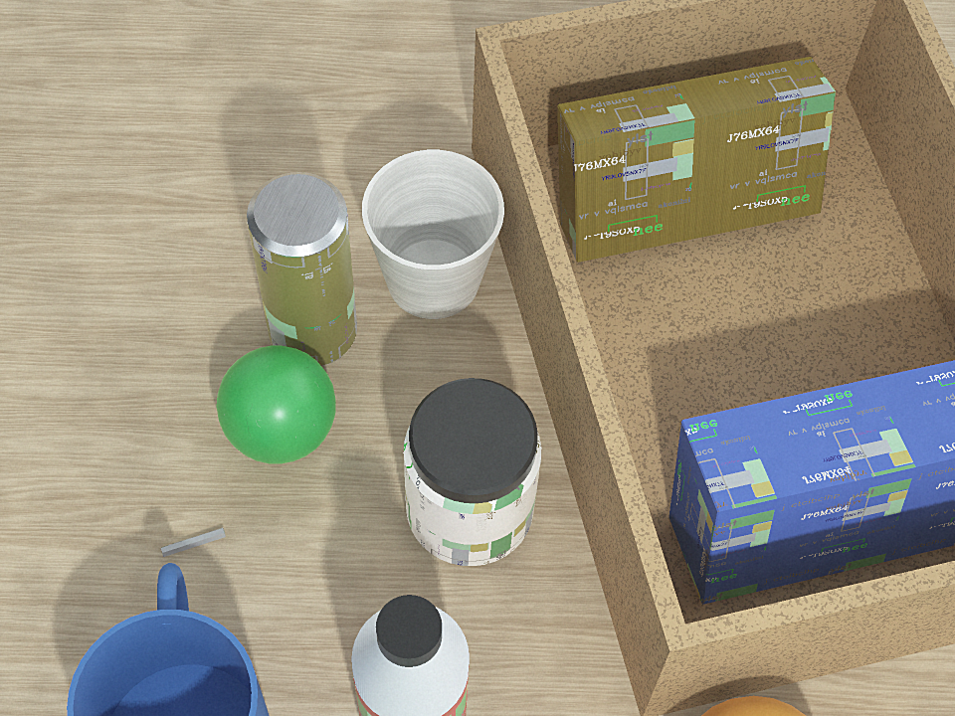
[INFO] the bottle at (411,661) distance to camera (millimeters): 735
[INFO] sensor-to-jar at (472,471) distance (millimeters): 831
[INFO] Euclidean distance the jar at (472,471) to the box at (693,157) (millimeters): 251
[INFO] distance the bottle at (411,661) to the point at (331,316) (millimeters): 251
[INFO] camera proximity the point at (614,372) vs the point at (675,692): point at (675,692)
